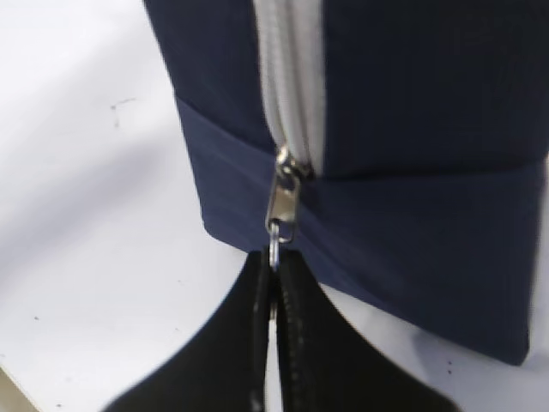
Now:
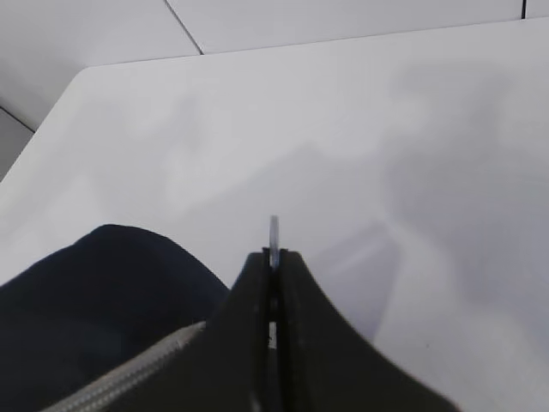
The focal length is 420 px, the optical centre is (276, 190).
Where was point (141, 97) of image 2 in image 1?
out of view
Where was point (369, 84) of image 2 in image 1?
out of view
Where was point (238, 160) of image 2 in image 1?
out of view
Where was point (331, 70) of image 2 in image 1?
out of view
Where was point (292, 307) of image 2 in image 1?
on the gripper
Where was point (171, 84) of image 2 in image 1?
out of view
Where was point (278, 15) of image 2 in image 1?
out of view
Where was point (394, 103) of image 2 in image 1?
out of view
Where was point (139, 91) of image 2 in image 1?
out of view
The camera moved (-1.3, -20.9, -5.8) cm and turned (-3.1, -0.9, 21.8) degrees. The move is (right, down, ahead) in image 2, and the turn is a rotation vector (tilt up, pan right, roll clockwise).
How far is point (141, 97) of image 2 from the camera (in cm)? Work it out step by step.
In image 1: out of view, so can't triangulate
Estimated depth ≈ 61.8 cm
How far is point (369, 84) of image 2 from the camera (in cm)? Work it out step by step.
In image 1: out of view, so can't triangulate
Estimated depth ≈ 44.2 cm
